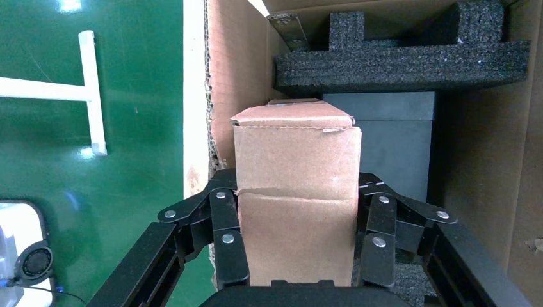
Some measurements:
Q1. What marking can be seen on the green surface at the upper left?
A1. There is a white T-shaped marking, turned on its side.

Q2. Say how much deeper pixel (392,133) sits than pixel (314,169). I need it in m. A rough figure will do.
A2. Close to 0.26 m.

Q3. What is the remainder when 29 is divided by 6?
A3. The remainder is 5.

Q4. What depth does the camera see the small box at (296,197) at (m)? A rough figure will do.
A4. It's roughly 0.13 m from the lens.

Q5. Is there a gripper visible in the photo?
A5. Yes, a gripper is visible.

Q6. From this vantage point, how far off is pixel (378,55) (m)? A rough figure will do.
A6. Somewhere near 0.30 m.

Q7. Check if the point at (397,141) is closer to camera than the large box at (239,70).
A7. no

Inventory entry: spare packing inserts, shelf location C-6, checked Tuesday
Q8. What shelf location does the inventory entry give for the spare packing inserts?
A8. Shelf C-6

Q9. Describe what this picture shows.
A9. A black gripper holds a small brown cardboard box over a larger open carton with black foam and a grey item inside, next to a green surface.

